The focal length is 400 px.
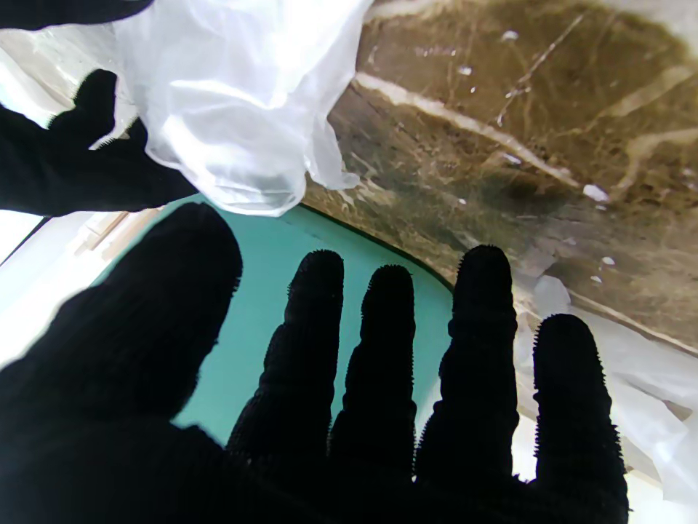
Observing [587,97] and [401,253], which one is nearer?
[587,97]

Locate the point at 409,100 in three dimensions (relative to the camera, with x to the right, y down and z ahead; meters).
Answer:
(0.018, -0.046, 0.116)

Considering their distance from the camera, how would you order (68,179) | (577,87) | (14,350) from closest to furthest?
(577,87), (68,179), (14,350)

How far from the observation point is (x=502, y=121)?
103 millimetres

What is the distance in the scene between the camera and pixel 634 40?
2.80 inches

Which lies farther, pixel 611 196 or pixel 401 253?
pixel 401 253

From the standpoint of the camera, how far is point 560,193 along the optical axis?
113 millimetres

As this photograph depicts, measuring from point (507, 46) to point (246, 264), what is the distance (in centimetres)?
18.0

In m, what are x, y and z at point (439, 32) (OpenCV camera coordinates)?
(0.021, -0.052, 0.091)

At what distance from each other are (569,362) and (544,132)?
0.204ft

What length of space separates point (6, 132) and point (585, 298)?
213 mm

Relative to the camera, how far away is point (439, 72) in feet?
0.33

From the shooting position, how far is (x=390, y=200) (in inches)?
6.86

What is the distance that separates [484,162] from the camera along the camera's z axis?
120 mm

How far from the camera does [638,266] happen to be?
0.12 meters

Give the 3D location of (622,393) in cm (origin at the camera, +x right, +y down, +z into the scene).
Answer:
(11.9, 5.7, 17.2)

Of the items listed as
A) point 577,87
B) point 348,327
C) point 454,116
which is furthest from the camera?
point 348,327

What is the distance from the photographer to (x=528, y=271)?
0.16 meters

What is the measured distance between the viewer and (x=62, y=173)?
14.5cm

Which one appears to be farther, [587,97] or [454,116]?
[454,116]

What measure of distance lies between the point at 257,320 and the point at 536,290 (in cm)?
13.8

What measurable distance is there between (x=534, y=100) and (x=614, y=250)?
5.7cm

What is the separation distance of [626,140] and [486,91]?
3.3 centimetres
